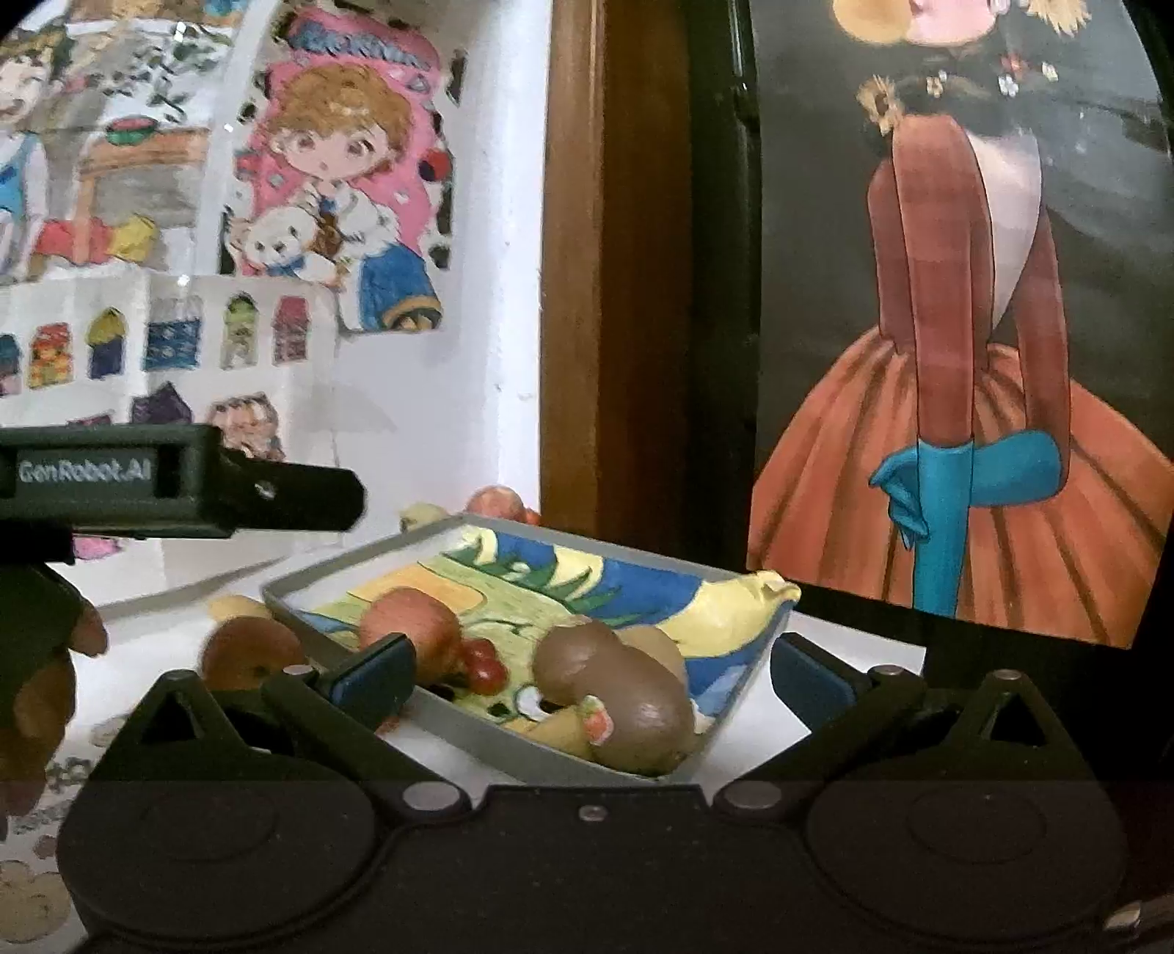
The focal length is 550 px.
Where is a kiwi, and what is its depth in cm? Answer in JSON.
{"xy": [633, 707], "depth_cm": 21.9}
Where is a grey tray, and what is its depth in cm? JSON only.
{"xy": [503, 750], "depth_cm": 24.9}
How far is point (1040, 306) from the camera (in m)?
0.447
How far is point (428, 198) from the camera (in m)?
0.503
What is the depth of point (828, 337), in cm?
61.4
